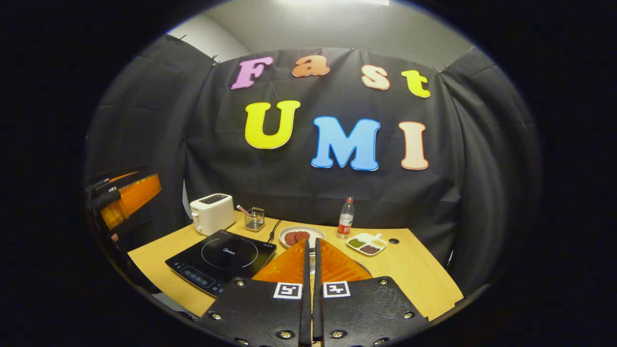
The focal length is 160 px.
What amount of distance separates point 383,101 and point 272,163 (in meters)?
0.749

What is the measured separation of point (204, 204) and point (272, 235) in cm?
33.5

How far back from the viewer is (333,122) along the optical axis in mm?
764

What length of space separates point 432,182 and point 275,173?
0.889 meters

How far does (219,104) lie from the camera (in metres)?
0.773

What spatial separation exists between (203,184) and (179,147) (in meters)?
0.345

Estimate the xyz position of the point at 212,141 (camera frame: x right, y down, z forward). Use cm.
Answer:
(-60.1, -25.2, 80.4)

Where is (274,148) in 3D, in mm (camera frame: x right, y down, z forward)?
(-193, -179, 816)

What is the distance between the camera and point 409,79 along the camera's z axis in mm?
645

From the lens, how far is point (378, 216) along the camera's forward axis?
0.751 metres

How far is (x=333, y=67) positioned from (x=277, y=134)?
624mm

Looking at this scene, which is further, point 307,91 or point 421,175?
point 307,91

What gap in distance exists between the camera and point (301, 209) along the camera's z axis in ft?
2.722

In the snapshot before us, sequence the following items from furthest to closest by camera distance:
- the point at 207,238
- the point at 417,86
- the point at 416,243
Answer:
the point at 417,86, the point at 416,243, the point at 207,238

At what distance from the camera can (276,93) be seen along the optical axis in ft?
2.650

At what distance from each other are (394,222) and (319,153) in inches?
23.48

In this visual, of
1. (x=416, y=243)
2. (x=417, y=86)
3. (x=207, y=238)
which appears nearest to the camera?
(x=207, y=238)

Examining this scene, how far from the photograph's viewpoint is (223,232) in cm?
52.1

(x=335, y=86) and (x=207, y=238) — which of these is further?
(x=335, y=86)

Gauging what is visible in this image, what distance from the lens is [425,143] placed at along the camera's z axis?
2.177 ft

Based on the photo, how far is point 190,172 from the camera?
810 mm

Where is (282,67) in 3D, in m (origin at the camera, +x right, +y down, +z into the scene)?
(-0.184, -0.841, 0.785)

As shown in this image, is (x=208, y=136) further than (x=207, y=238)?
Yes
